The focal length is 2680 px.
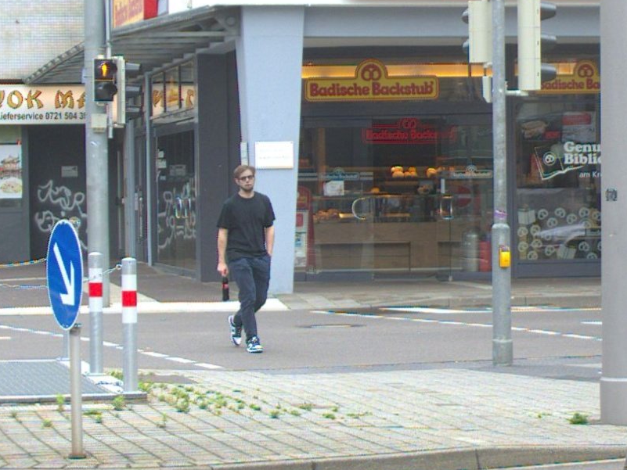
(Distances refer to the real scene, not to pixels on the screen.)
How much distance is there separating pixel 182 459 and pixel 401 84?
24855mm

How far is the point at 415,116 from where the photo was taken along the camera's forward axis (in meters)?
39.0

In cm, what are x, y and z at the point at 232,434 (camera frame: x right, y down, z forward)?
(-48, 119, 1610)

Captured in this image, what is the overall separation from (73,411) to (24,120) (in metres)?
31.5

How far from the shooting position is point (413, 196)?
150 feet

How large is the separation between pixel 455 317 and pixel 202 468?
653 inches

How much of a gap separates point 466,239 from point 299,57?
9.30 meters

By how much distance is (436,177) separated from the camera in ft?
150

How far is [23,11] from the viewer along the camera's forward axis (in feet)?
159

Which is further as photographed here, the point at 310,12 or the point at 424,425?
the point at 310,12

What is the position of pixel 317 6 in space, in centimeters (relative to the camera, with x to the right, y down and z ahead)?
(5, -296, 3501)

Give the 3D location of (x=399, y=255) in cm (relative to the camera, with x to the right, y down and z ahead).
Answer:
(139, 33, 4359)

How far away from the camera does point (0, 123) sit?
4881 centimetres

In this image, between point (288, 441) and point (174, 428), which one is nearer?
point (288, 441)

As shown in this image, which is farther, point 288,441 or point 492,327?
point 492,327

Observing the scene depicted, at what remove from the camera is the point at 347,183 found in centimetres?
3914

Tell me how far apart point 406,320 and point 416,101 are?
939cm

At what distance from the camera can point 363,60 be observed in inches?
1660

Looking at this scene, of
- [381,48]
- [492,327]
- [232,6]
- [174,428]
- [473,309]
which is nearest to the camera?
[174,428]

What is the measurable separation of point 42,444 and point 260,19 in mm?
19961

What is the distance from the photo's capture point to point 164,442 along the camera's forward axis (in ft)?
50.7

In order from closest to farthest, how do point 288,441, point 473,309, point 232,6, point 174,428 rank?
1. point 288,441
2. point 174,428
3. point 473,309
4. point 232,6

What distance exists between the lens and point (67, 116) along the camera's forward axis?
4863 cm
